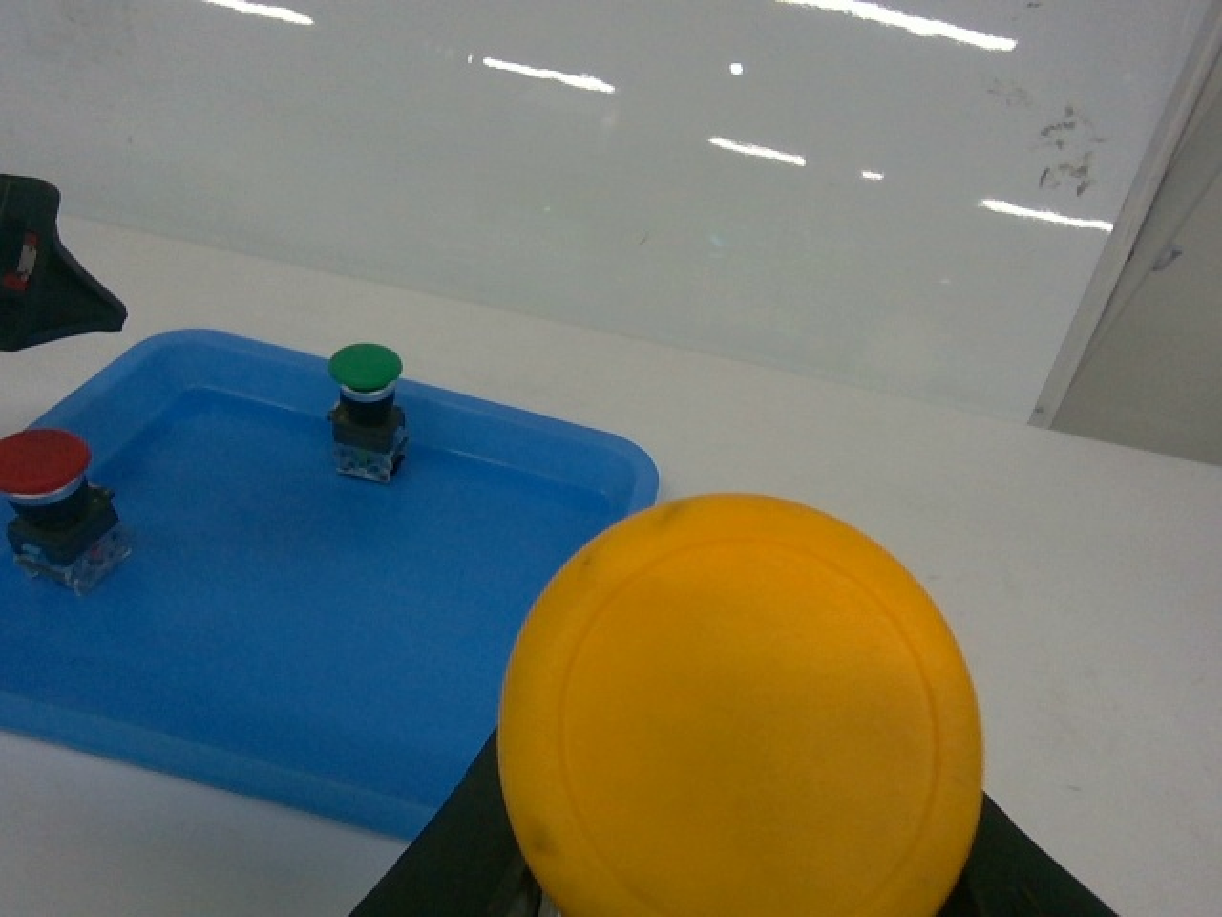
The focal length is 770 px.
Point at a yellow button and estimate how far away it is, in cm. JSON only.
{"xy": [741, 711], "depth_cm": 6.4}
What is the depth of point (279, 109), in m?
0.585
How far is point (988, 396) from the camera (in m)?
0.641
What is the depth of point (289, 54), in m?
0.567
